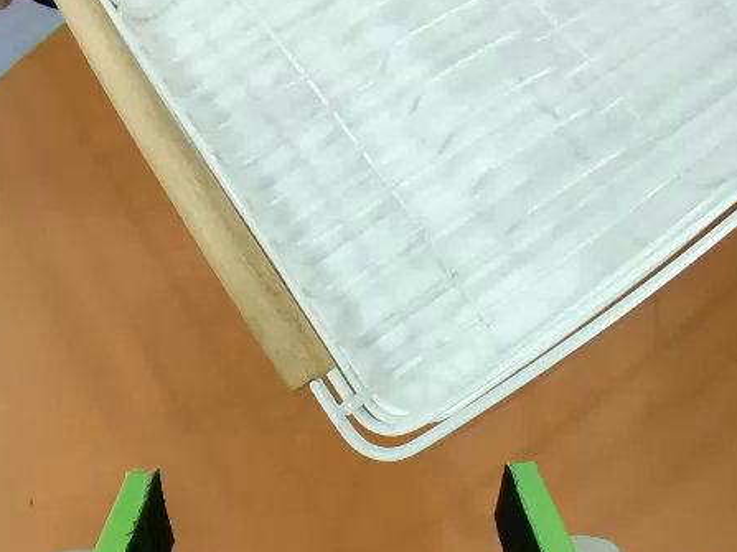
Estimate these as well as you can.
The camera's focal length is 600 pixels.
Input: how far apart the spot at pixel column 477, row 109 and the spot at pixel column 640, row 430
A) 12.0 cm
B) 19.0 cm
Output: B)
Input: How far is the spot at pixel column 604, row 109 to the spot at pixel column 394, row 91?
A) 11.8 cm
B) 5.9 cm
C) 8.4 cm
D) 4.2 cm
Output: A)
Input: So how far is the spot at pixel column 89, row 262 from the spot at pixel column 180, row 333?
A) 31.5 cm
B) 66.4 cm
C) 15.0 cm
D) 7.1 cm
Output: D)
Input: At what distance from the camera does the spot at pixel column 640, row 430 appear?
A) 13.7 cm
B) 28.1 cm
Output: B)
